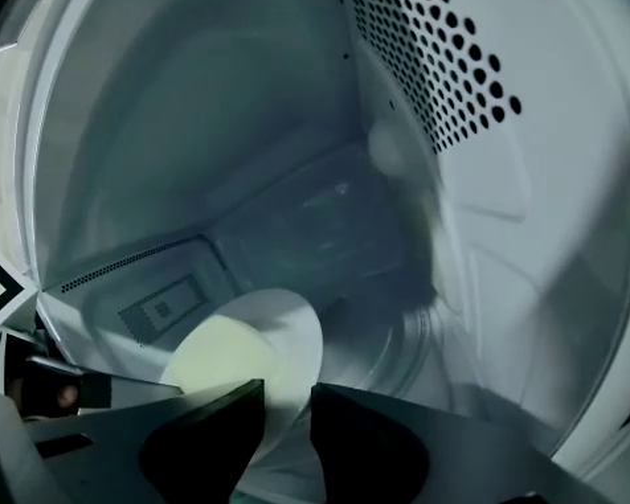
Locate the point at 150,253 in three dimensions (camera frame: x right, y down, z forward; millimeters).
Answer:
(-212, -4, 209)

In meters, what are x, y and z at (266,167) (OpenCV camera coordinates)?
(-0.056, -0.104, 0.232)

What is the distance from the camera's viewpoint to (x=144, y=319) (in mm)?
189

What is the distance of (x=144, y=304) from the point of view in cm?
19.5

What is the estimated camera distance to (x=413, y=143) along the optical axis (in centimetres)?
7.4

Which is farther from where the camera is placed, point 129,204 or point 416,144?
point 129,204

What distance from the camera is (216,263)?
0.315 m

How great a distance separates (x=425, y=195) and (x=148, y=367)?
304 millimetres

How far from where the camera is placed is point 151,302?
8.10 inches

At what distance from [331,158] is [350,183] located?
4.0 centimetres

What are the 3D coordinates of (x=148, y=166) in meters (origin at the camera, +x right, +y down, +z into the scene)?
(-0.123, -0.070, 0.118)

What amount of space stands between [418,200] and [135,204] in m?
0.219

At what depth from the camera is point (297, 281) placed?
308mm

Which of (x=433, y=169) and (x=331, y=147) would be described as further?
(x=331, y=147)

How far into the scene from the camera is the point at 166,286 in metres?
0.233

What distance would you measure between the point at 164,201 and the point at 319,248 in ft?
0.669

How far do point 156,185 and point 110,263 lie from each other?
0.109 metres

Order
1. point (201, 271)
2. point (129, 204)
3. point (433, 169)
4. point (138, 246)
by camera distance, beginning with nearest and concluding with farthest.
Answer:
point (433, 169)
point (129, 204)
point (138, 246)
point (201, 271)

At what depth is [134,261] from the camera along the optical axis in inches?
7.31

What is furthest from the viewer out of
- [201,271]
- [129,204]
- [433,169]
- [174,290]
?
[201,271]

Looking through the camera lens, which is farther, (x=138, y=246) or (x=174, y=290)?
(x=174, y=290)

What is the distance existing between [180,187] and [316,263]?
0.202 meters

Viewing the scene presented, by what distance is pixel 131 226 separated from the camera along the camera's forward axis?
0.514ft
